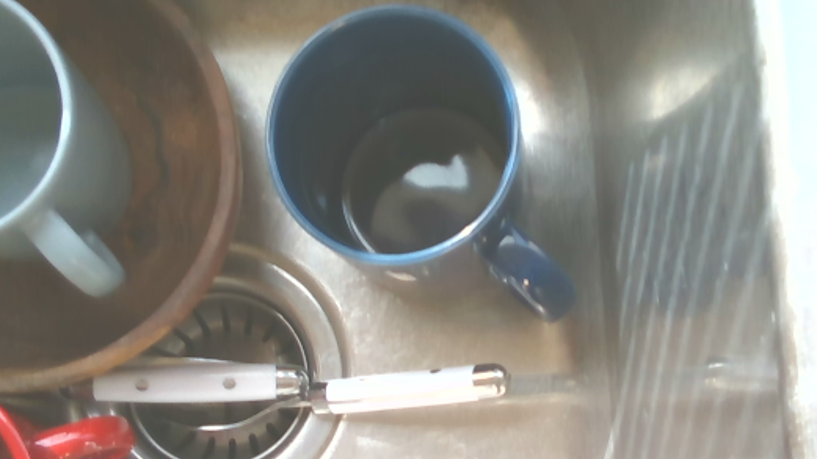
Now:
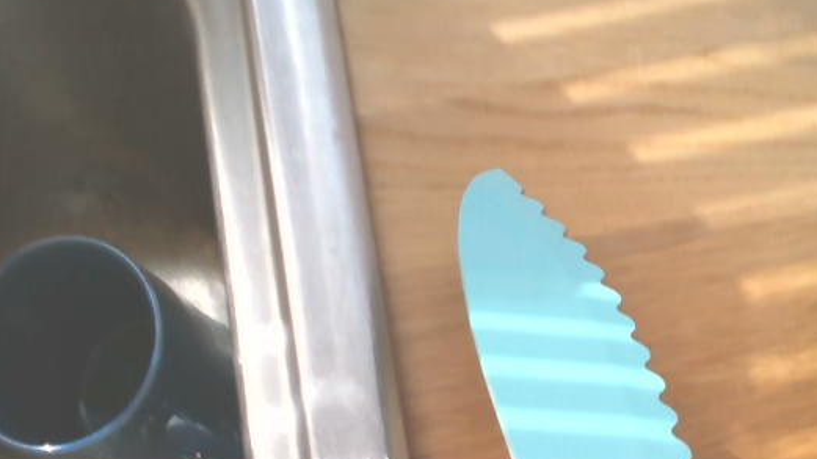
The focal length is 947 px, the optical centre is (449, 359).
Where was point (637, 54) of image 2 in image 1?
out of view
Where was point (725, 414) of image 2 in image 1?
out of view
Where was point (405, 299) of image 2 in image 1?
out of view
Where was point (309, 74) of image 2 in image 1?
out of view
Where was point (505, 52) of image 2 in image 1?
out of view
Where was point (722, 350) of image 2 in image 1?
out of view
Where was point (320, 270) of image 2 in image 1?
out of view
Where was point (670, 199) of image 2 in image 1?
out of view
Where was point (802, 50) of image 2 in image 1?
out of view
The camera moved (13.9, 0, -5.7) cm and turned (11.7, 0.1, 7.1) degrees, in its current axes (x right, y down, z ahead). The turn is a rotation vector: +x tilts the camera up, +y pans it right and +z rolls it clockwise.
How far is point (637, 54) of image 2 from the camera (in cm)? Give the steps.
Match in image 1: out of view, so can't triangulate
Estimated depth ~ 27.6 cm
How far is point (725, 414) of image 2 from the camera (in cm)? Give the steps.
Match in image 1: out of view, so can't triangulate
Estimated depth ~ 24.8 cm
